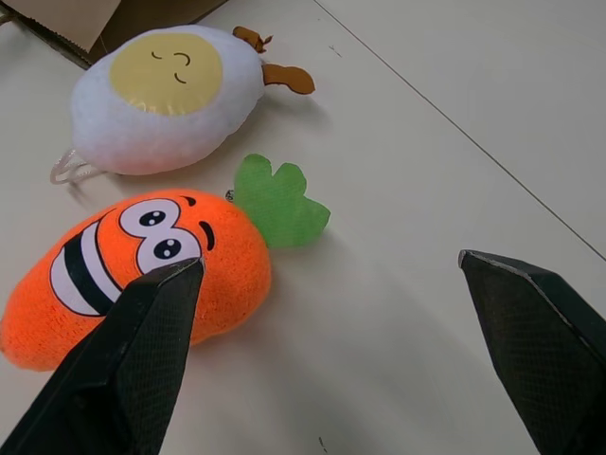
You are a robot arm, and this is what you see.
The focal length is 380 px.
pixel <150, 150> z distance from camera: 0.170 m
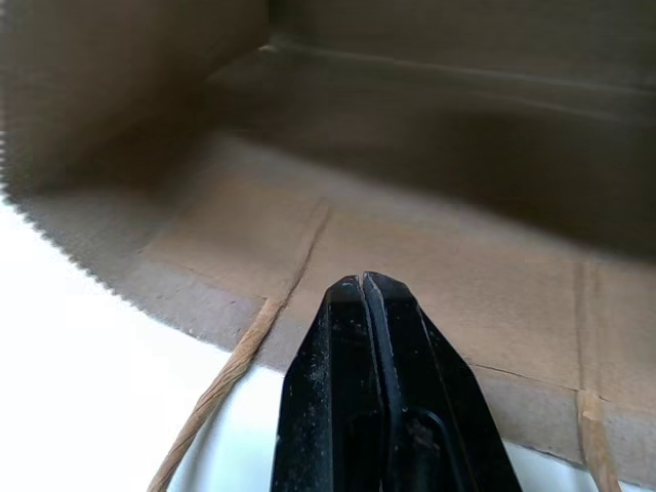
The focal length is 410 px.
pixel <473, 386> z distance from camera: 0.062 m
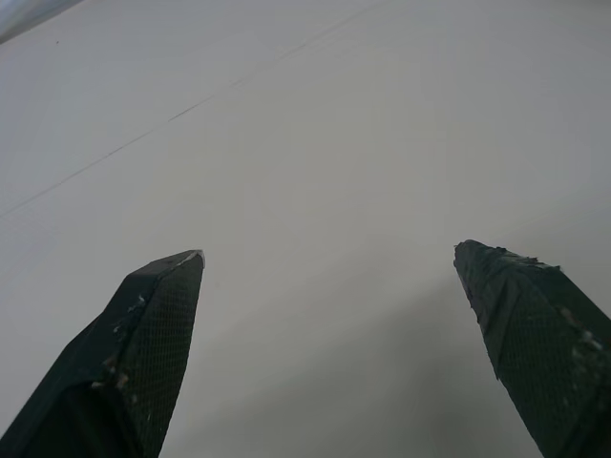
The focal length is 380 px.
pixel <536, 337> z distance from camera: 0.069 m
